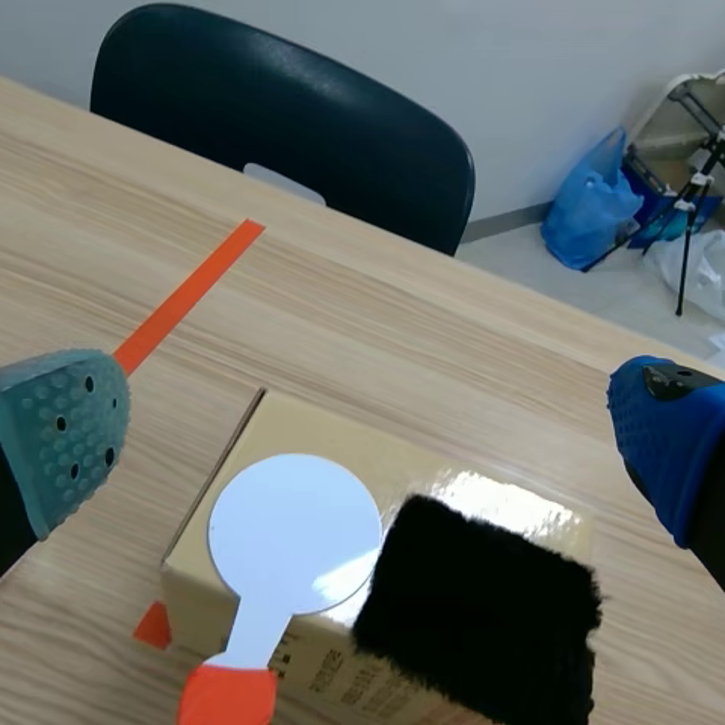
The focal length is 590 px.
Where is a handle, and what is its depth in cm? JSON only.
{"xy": [221, 695], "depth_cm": 20.2}
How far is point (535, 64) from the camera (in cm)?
145.9
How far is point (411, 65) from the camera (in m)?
1.252
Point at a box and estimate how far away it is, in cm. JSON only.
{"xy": [317, 665], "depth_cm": 25.8}
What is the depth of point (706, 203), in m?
1.932
